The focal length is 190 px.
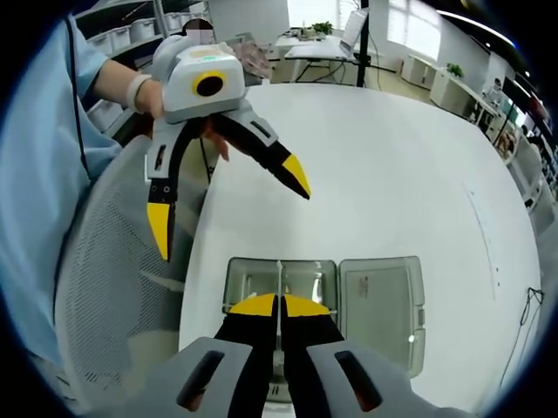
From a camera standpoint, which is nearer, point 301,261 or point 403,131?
point 301,261

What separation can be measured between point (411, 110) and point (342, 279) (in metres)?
0.634

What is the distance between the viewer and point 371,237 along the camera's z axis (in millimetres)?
237

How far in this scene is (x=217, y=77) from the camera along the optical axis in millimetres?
108

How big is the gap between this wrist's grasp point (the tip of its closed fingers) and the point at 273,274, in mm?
98

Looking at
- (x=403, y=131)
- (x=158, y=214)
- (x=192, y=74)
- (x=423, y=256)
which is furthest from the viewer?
(x=403, y=131)

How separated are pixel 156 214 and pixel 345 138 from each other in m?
0.367

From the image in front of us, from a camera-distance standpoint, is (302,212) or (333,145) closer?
(302,212)

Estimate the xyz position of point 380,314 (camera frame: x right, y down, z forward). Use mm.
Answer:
(114, 115, 162)

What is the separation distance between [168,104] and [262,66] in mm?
1394

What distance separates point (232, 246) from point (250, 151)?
133mm

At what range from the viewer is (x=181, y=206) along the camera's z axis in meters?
0.270

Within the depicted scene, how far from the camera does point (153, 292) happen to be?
8.57 inches

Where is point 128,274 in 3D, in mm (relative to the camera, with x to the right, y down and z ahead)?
(-218, 89, 189)

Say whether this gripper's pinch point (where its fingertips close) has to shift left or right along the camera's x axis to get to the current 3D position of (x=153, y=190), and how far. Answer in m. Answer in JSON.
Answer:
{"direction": "left", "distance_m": 0.110}

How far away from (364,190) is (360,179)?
0.074 ft

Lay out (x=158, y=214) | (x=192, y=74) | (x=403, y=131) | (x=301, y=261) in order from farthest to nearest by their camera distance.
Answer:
(x=403, y=131) → (x=301, y=261) → (x=158, y=214) → (x=192, y=74)

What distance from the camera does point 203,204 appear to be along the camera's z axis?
29.1 cm

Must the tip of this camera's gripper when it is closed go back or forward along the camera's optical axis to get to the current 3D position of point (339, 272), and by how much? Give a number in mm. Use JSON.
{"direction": "forward", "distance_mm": 56}

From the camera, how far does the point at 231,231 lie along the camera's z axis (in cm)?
26.1

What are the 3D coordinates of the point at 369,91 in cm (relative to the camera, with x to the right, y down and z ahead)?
(32.7, -44.6, 50.6)

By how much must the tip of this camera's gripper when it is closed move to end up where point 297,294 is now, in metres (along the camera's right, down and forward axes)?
(0.018, 0.036, 0.080)

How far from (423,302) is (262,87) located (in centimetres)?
71.0

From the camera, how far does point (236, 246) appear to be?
24.7cm

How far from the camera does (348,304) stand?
17.1cm

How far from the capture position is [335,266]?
0.588ft

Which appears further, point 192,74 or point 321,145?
point 321,145
